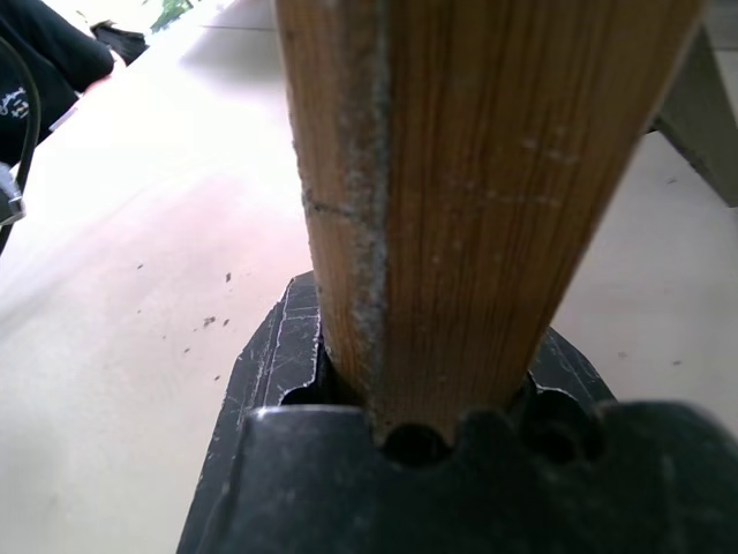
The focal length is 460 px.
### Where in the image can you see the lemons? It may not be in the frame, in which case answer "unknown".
unknown

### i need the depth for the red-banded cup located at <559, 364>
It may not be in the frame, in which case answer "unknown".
unknown

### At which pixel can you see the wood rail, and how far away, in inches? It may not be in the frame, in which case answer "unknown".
<462, 196>, 2.1 inches

